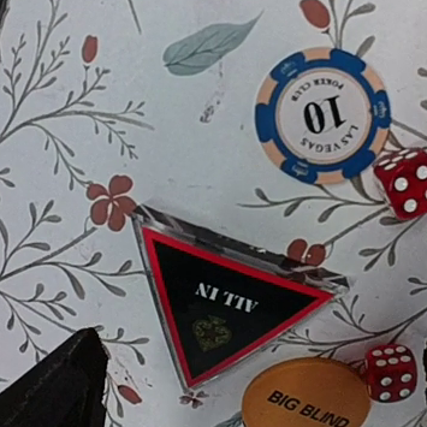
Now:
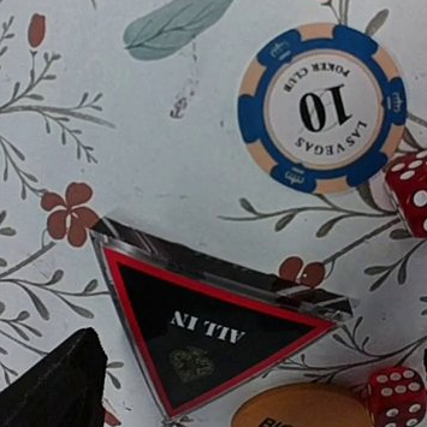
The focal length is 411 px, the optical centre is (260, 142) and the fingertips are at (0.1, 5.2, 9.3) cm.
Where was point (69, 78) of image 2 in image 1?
[117, 89]
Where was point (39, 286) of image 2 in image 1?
[78, 268]
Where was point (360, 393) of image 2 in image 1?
[358, 369]
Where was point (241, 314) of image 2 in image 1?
[255, 285]
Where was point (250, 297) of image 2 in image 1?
[263, 270]
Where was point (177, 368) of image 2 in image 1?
[198, 337]
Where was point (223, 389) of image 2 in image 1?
[237, 357]
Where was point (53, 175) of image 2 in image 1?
[99, 169]
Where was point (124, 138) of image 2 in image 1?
[161, 139]
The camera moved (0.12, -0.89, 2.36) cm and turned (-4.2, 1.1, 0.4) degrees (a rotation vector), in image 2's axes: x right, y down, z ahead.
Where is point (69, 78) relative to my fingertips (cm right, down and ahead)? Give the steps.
Match in image 1: (117, 89)
Lens distortion: too large to triangulate
Depth ≈ 9.4 cm
Right of the camera ≈ -4.7 cm
Down from the camera ≈ -1.6 cm
Offset = (right, down, depth) − fingertips = (-4.7, -1.6, 9.4) − (0.1, 5.2, 9.3) = (-4.8, -6.8, 0.1) cm
Between the fingers? no
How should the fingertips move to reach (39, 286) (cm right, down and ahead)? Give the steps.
Match in image 1: (78, 268)
Lens distortion: too large to triangulate
Depth ≈ 10.5 cm
Right of the camera ≈ -6.6 cm
Down from the camera ≈ 4.3 cm
Offset = (right, down, depth) − fingertips = (-6.6, 4.3, 10.5) − (0.1, 5.2, 9.3) = (-6.7, -0.9, 1.2) cm
Between the fingers? no
